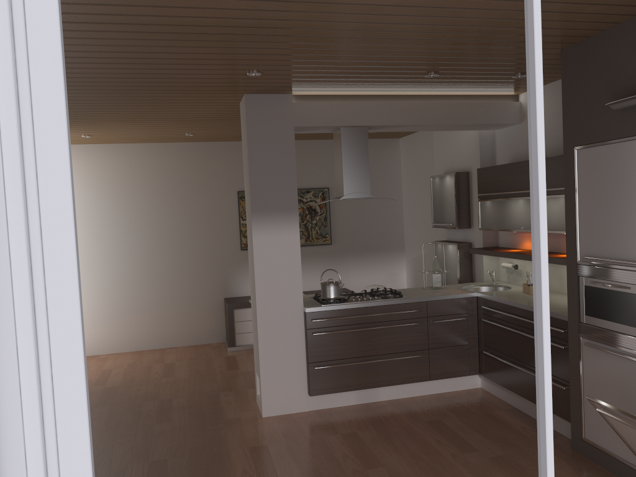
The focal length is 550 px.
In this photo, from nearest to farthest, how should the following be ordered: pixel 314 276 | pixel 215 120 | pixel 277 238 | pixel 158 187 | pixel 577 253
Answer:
pixel 577 253 < pixel 277 238 < pixel 215 120 < pixel 158 187 < pixel 314 276

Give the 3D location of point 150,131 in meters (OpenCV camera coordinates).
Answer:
(-1.88, -1.21, 6.20)

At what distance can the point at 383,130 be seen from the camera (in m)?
5.10

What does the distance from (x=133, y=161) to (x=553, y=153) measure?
501 cm

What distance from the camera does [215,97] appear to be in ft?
15.1

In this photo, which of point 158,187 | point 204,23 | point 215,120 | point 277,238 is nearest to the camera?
point 204,23

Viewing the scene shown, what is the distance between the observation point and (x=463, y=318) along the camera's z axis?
194 inches

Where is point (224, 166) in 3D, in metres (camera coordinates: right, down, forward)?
(-1.25, -0.96, 7.39)

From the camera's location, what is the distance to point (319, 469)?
3.66 m

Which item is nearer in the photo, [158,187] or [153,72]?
[153,72]

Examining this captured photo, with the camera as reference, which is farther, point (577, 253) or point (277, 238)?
point (277, 238)

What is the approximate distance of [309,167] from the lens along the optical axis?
766cm

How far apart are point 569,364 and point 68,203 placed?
11.8ft

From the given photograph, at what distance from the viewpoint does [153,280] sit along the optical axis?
7.23m

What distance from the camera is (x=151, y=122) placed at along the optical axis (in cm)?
560

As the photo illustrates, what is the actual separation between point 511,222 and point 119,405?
155 inches

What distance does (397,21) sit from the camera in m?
2.93

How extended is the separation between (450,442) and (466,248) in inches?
93.8

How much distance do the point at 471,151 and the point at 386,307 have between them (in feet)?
6.69

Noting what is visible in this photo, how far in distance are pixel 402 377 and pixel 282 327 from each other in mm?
1159

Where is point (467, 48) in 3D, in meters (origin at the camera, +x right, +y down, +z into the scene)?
(0.95, -1.21, 3.50)

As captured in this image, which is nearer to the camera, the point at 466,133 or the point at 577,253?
the point at 577,253

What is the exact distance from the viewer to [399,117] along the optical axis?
4832mm
